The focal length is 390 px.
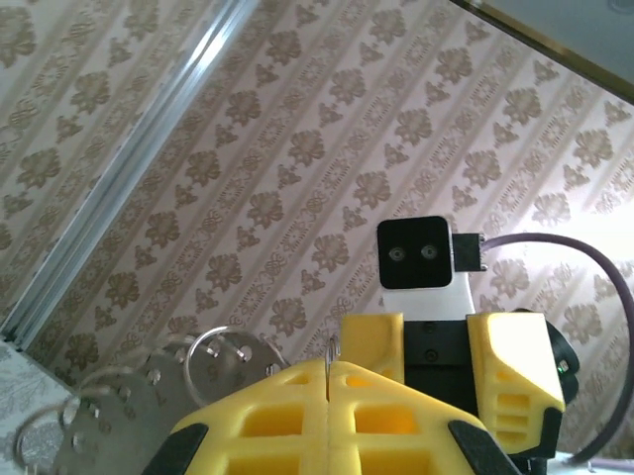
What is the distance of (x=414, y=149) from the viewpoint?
0.688 m

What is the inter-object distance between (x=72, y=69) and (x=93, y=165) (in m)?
0.182

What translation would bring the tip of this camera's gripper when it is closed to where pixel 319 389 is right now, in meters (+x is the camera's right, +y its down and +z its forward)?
(-0.002, -0.005, -0.019)

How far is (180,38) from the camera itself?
2.169 feet

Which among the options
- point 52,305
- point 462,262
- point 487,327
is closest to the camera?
point 487,327

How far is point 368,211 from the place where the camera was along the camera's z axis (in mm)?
687

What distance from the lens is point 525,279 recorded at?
661mm

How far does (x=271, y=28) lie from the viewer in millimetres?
719

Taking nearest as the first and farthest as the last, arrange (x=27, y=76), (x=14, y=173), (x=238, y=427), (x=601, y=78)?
(x=238, y=427)
(x=27, y=76)
(x=14, y=173)
(x=601, y=78)

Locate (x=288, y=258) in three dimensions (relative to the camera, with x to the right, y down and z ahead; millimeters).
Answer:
(-56, 37, 691)

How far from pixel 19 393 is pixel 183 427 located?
684 mm

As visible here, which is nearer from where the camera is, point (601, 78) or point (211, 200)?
point (211, 200)

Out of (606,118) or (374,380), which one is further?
(606,118)

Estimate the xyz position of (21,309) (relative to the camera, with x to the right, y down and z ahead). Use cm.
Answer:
(-54.2, 12.9, 69.2)

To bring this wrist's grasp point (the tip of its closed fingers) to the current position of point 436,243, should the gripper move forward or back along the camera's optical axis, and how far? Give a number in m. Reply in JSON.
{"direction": "forward", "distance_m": 0.125}

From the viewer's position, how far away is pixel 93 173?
2.194 ft

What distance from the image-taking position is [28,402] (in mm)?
559

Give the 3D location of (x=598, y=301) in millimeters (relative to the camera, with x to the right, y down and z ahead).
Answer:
(474, 108, 650)

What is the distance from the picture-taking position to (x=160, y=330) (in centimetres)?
70.0

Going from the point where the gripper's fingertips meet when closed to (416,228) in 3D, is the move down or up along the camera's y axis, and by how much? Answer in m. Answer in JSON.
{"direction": "up", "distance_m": 0.040}

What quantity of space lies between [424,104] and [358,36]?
17.8cm

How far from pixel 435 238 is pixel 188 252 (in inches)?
22.63

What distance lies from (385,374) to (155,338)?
0.670 meters

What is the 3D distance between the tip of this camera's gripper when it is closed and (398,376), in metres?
0.045

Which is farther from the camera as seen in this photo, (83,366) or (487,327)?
(83,366)

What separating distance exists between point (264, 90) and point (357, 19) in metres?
0.215

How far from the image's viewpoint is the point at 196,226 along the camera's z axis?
707 millimetres
